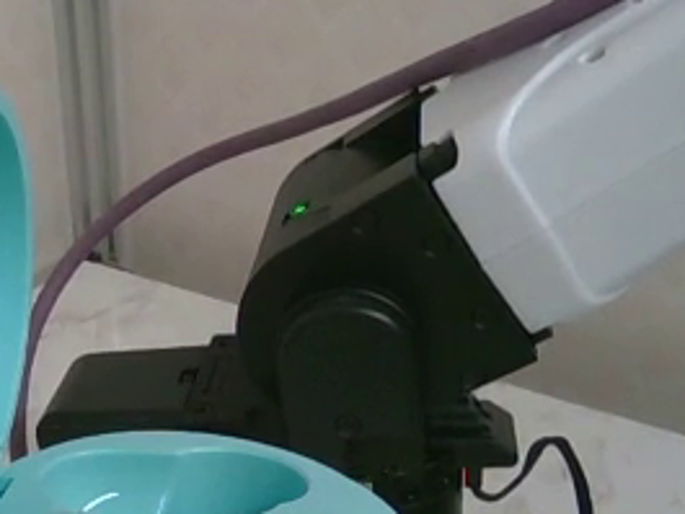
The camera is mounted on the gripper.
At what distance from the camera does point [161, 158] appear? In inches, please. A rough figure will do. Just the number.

34

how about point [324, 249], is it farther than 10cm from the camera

yes

